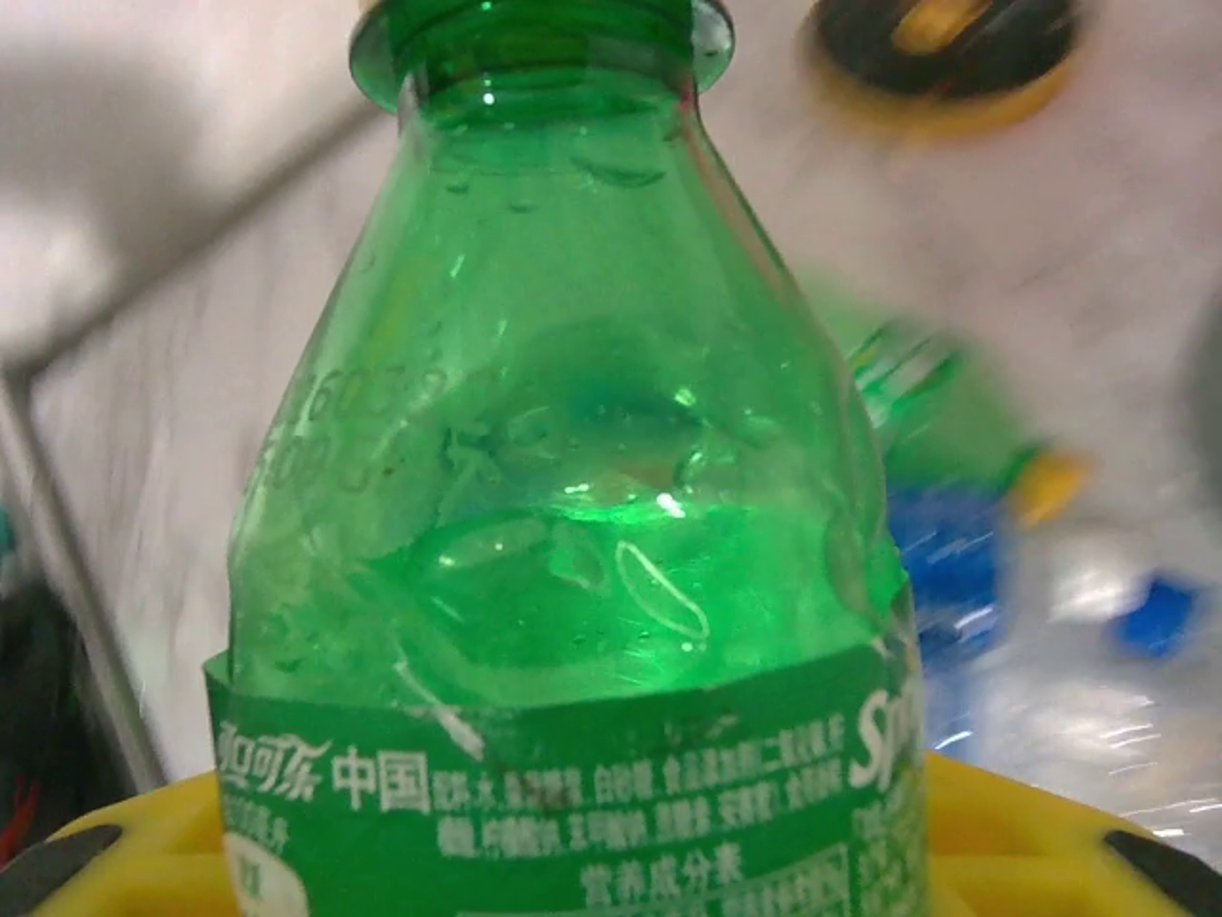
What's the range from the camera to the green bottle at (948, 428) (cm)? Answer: 28.9 cm.
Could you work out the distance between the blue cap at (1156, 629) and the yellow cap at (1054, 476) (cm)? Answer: 6.1 cm.
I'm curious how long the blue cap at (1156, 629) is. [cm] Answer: 3.0 cm.
